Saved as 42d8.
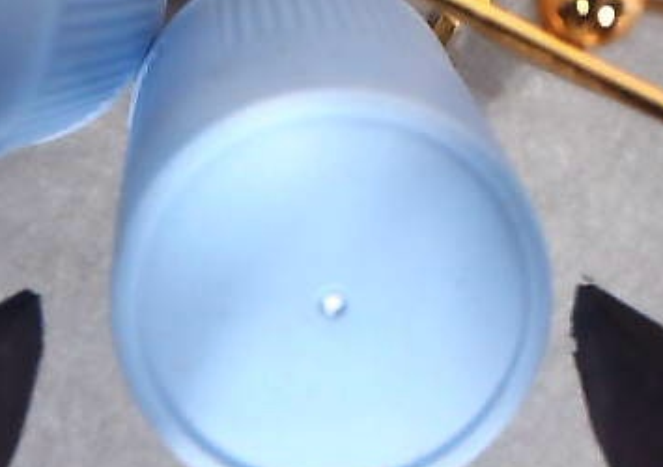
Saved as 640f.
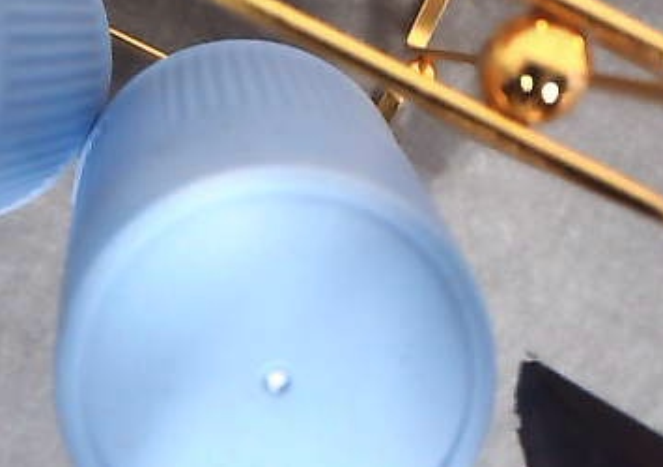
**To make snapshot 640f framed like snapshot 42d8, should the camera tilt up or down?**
Down

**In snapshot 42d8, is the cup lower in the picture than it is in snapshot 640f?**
No

